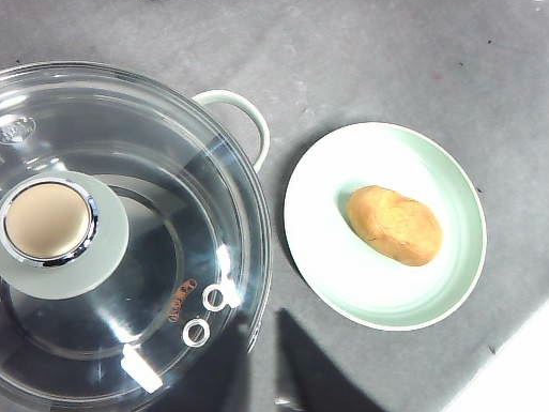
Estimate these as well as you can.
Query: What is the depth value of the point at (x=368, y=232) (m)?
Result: 0.442 m
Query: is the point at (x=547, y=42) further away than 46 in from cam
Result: no
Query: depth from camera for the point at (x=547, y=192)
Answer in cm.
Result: 53.9 cm
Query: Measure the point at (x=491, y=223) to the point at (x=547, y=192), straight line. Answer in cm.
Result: 8.2 cm
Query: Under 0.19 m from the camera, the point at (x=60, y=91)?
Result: no
